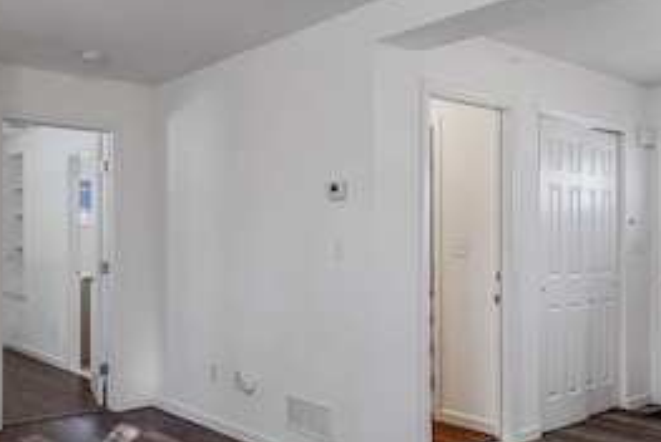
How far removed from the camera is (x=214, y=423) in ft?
14.7

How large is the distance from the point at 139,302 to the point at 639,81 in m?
4.08

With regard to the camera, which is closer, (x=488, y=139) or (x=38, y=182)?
(x=488, y=139)

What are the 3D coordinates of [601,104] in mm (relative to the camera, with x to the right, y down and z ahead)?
(1903, -820, 5090)

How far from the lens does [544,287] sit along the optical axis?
4532 mm

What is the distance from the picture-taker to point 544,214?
4576 millimetres

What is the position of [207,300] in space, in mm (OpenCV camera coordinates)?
(-848, 541, 4619)

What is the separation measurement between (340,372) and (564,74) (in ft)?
8.44

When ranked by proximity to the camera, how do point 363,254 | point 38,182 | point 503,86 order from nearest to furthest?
point 363,254 → point 503,86 → point 38,182

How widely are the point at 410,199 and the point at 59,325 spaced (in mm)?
4470

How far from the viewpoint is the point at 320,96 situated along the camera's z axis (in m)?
3.81

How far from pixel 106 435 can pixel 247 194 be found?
179 cm

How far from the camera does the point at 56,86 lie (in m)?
4.67

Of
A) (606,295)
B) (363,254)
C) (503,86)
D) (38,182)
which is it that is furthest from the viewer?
(38,182)

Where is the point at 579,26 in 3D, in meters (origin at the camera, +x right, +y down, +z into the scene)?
(1.36, -1.07, 3.97)

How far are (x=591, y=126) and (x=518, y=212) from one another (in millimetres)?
1131

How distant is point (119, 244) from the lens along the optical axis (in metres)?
4.90

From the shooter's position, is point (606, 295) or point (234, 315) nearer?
point (234, 315)

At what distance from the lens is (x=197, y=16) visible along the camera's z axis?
11.9 feet

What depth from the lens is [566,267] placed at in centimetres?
476

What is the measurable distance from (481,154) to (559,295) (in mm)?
1082

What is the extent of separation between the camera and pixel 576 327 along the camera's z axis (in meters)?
4.84

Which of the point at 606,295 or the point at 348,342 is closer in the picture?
the point at 348,342
